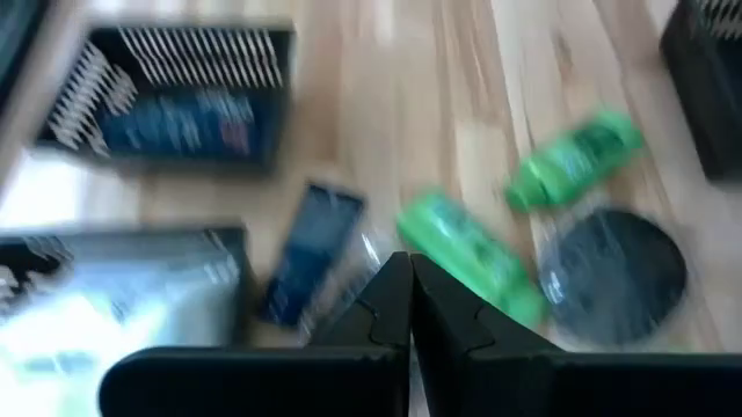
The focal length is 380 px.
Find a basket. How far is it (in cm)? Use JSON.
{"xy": [151, 90], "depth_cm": 30.1}
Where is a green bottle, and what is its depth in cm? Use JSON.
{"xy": [562, 169], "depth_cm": 23.7}
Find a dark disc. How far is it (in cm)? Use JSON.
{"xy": [615, 271], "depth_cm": 22.7}
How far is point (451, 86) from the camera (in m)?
0.297
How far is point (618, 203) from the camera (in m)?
0.253
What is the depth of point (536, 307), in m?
0.209
